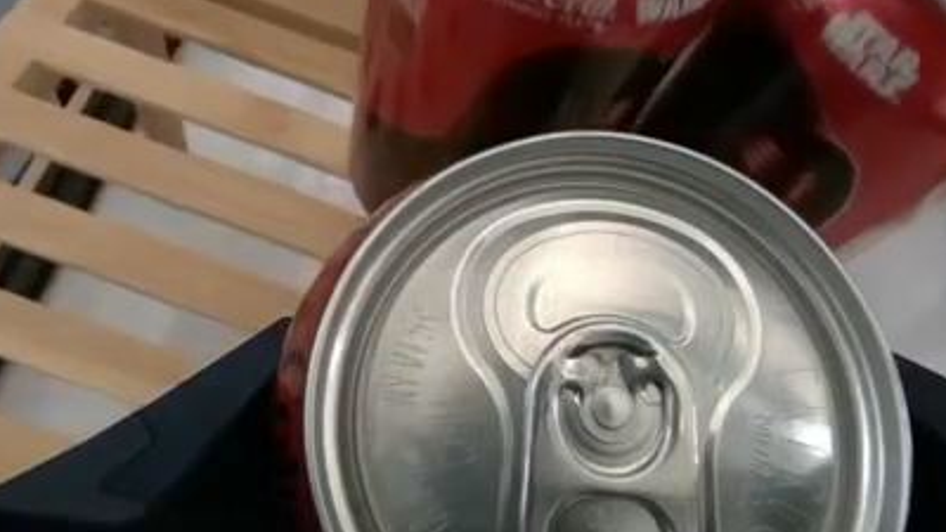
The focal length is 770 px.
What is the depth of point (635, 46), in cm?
12.7
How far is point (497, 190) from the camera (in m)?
0.08
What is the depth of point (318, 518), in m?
0.07
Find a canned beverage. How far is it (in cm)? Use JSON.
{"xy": [592, 400], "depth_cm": 7.2}
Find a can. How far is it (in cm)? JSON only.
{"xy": [932, 10], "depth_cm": 11.9}
